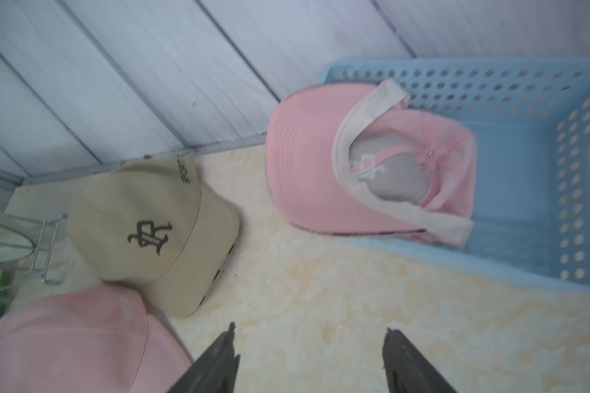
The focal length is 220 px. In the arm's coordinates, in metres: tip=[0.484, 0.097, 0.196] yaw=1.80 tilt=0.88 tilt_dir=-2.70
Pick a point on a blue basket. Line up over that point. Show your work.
Blue basket: at (534, 189)
Spot straight below the gripper: (350, 317)
Offset right in the picture ≈ 0.211 m
Offset up in the picture ≈ 0.126 m
Picture right, in the arm's axes = (cos(yaw), sin(yaw)) = (cos(1.80), sin(1.80)) = (-0.227, 0.974)
Picture up, in the arm's axes = (-sin(yaw), cos(yaw)) = (-0.974, -0.227)
Move = offset right × picture right + offset up × picture up = 0.211 × (-0.227, 0.974) + 0.126 × (-0.974, -0.227) = (-0.171, 0.177) m
New position = tip + move = (0.484, 0.097) + (-0.171, 0.177) = (0.313, 0.274) m
Length of the move = √((-0.171)² + 0.177²) = 0.246 m
Lined up before the move (within 0.02 m)? 0.246 ≥ 0.02, so no
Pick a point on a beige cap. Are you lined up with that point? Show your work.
Beige cap: at (147, 230)
Spot straight below the gripper: (350, 317)
Offset right in the picture ≈ -0.240 m
Offset up in the picture ≈ 0.091 m
Picture right, in the arm's axes = (cos(yaw), sin(yaw)) = (cos(1.80), sin(1.80)) = (-0.227, 0.974)
Picture up, in the arm's axes = (-sin(yaw), cos(yaw)) = (-0.974, -0.227)
Move = offset right × picture right + offset up × picture up = -0.240 × (-0.227, 0.974) + 0.091 × (-0.974, -0.227) = (-0.034, -0.254) m
New position = tip + move = (0.484, 0.097) + (-0.034, -0.254) = (0.450, -0.157) m
Length of the move = √((-0.034)² + (-0.254)²) = 0.256 m
Lined up (within 0.02 m)? 0.256 ≥ 0.02, so no
